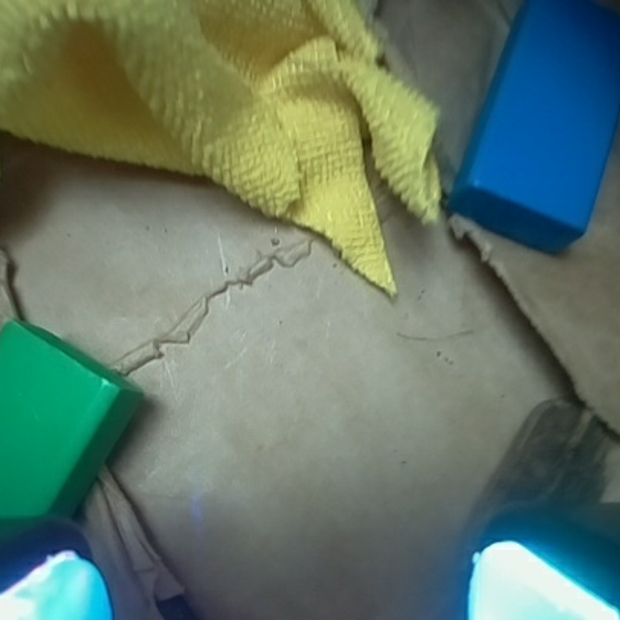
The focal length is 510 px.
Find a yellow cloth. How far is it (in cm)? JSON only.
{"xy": [254, 95], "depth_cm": 10.8}
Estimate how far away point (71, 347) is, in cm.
11.0
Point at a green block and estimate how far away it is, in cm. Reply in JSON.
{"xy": [26, 442], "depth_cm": 9.7}
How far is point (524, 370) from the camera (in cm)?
12.4
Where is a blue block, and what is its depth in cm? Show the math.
Pixel: (529, 179)
Opposite edges: (487, 97), (611, 142)
Apparent size = √((611 - 487)² + (142 - 97)²) = 132 px
Real size ≈ 3.0 cm
Distance from the camera = focal length × real size / apparent size = 510 × 3.0 / 132 = 11.6 cm
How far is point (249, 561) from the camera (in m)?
0.115
